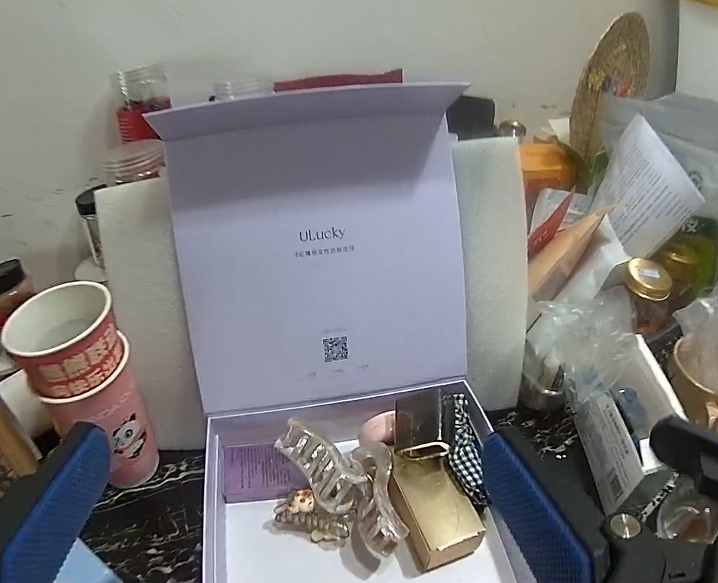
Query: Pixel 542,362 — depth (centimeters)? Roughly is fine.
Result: approximately 40 centimeters
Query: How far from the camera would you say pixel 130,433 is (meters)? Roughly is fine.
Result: approximately 0.32 meters
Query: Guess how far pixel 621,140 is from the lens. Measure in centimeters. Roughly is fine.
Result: approximately 48 centimeters
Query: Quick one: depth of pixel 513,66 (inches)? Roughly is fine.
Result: approximately 24 inches
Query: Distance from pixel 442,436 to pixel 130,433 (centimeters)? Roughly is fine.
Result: approximately 24 centimeters
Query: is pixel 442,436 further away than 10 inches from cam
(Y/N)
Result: Y
